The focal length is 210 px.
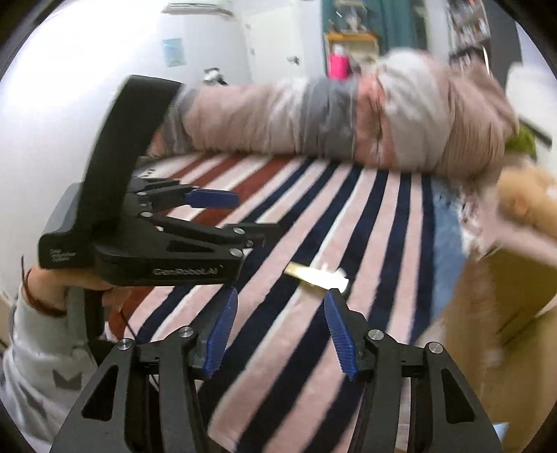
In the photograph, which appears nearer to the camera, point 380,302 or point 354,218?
point 380,302

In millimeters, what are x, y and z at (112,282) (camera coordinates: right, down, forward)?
(-82, 22, 82)

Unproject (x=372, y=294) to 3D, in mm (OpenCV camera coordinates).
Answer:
(131, 78, 272)

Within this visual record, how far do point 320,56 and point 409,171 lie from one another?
9.179 feet

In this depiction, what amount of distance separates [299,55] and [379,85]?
2.85 m

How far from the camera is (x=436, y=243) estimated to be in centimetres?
31.7

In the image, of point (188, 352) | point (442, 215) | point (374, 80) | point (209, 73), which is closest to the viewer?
point (188, 352)

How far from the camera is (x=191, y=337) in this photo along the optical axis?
0.237 ft

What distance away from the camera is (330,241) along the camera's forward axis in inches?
13.92

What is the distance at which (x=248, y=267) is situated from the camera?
1.089 feet

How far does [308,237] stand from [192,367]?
320 mm

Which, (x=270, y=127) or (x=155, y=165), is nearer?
(x=270, y=127)

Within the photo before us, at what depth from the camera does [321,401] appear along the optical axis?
7.05 inches

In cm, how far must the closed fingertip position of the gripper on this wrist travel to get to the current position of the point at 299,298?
16.4

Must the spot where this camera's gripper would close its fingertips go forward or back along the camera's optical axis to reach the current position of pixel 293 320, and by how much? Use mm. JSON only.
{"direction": "forward", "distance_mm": 132}

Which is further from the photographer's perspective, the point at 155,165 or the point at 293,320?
the point at 155,165

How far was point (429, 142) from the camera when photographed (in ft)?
1.25

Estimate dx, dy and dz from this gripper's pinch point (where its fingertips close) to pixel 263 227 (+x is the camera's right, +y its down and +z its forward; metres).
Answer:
(-0.012, -0.044, 0.035)

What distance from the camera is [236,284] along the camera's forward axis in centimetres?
31.0

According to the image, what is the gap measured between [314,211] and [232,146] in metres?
0.40

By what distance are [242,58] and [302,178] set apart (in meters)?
3.29

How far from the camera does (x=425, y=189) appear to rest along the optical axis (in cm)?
44.7

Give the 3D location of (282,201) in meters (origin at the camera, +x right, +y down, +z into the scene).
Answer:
(0.009, -0.077, 0.458)

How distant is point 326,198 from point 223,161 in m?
0.39

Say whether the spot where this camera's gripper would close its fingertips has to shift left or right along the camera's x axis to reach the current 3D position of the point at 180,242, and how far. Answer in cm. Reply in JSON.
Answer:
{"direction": "left", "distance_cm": 5.3}

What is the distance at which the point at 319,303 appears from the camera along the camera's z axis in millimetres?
274

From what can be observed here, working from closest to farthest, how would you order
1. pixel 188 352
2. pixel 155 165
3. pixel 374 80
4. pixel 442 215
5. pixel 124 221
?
1. pixel 188 352
2. pixel 124 221
3. pixel 442 215
4. pixel 374 80
5. pixel 155 165
